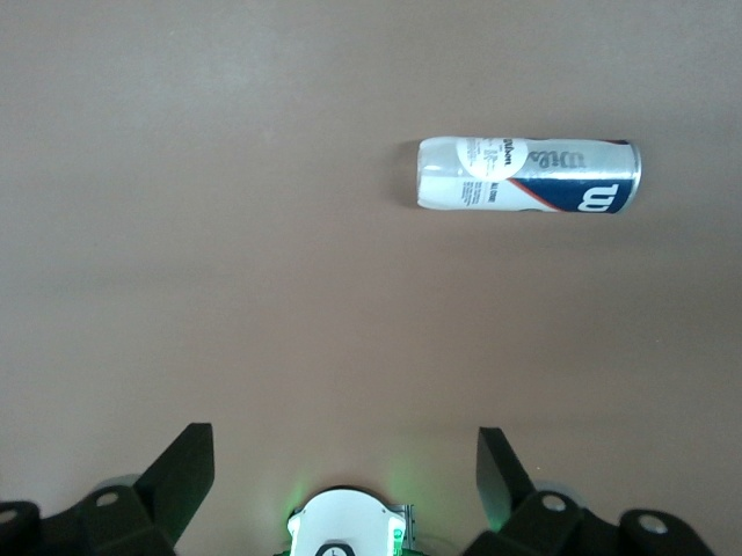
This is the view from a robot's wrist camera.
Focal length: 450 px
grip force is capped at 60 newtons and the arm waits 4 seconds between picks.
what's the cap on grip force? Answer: the grip force is capped at 60 newtons.
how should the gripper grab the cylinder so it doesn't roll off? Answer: gently squeeze across its middle
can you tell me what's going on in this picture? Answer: a silver, white and navy can with a big white w on it lies on its side on a plain brownish surface, with black gripper fingers and a white device with a green glow at the bottom edge.
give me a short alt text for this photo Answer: cylindrical container lying near a robot gripper
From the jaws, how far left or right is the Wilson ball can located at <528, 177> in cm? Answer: right 15.9
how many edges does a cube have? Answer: 12 edges
